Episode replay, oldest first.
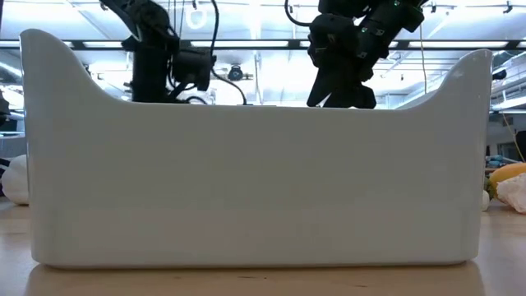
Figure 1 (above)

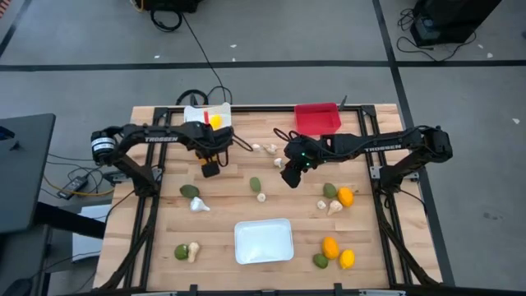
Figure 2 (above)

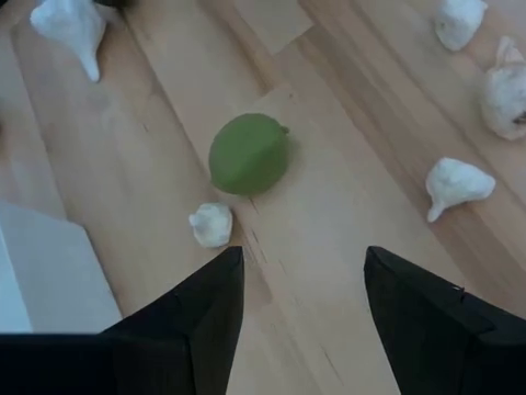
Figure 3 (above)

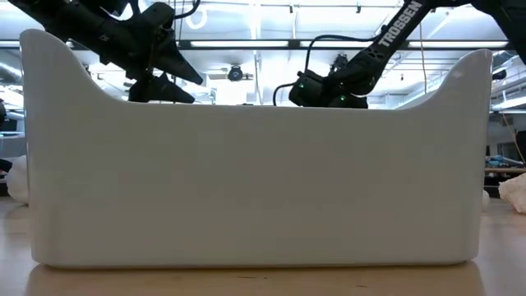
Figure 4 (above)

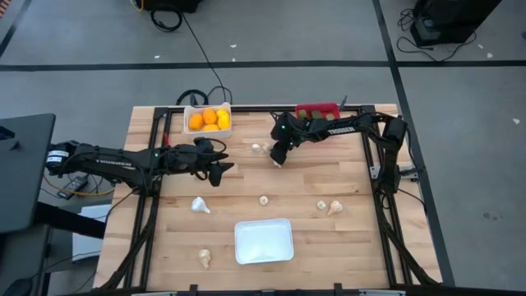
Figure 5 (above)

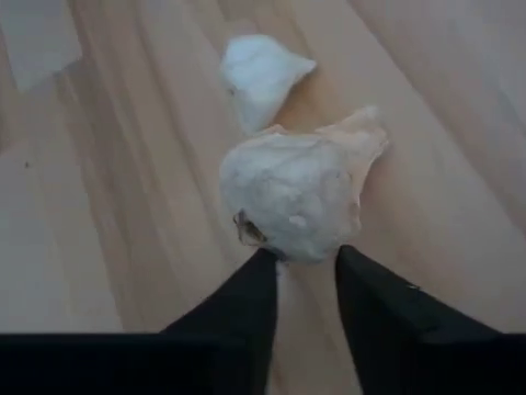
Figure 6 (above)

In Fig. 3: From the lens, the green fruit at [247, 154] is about 231 mm away.
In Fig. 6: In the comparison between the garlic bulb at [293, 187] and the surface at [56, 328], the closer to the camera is the garlic bulb at [293, 187].
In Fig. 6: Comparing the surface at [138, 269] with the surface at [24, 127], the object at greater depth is the surface at [24, 127].
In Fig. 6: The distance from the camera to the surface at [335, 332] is 121 mm.
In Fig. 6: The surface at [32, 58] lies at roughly 195 mm from the camera.
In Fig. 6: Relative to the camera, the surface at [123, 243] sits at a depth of 152 mm.
